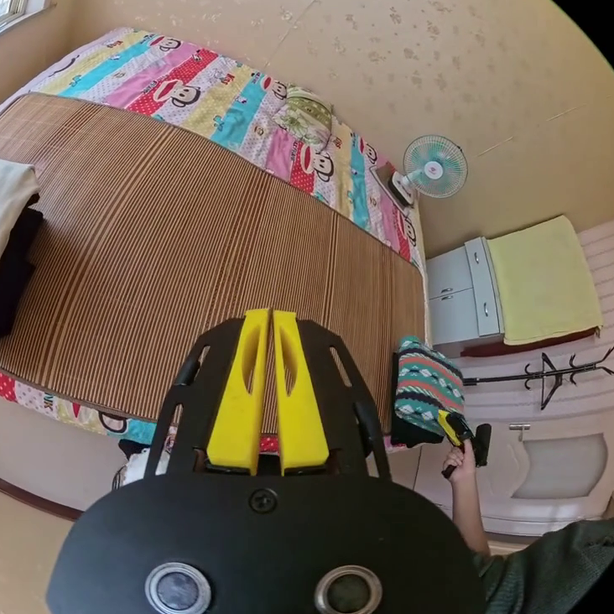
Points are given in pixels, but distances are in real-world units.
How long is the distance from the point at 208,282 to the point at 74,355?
1.090 feet

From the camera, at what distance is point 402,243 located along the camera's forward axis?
1.113m

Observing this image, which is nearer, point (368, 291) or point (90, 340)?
point (90, 340)

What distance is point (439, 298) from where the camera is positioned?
6.479 ft

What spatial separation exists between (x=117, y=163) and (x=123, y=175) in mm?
52

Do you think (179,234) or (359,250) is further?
(359,250)

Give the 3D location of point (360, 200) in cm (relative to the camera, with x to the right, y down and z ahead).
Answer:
(24.9, -47.8, 99.6)

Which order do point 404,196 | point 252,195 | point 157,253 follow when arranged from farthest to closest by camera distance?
point 404,196 > point 252,195 > point 157,253

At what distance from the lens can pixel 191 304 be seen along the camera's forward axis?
47.1 cm

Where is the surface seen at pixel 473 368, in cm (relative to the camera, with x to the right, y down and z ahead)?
(157.3, 54.6, 187.2)

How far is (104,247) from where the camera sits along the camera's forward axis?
14.34 inches

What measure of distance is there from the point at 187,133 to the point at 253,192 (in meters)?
0.288

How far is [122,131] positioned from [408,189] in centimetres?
145.7

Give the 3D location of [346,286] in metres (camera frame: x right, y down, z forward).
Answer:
(0.134, -0.069, 0.786)

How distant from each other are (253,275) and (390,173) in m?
1.229

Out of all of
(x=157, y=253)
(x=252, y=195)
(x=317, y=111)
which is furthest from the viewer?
(x=317, y=111)

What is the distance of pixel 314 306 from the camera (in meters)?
0.682

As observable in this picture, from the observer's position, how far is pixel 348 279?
0.799m

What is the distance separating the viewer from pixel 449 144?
0.911 metres

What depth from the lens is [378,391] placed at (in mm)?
776

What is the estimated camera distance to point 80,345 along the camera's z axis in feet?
0.992

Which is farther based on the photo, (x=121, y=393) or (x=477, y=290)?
(x=477, y=290)

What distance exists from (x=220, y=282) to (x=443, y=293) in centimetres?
202.5
